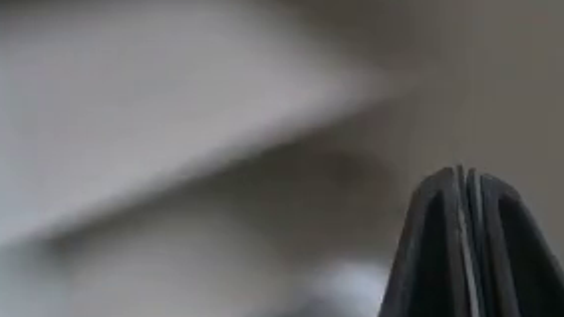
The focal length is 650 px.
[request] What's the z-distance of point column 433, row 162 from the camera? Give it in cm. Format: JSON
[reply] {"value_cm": 65}
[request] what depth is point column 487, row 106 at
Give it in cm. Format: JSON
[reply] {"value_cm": 57}
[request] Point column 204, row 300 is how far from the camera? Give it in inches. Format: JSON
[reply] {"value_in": 29}
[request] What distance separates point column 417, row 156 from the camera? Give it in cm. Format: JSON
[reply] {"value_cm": 67}
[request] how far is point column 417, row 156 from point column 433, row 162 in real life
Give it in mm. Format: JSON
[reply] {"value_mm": 23}
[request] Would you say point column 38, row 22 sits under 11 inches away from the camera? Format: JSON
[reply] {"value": false}
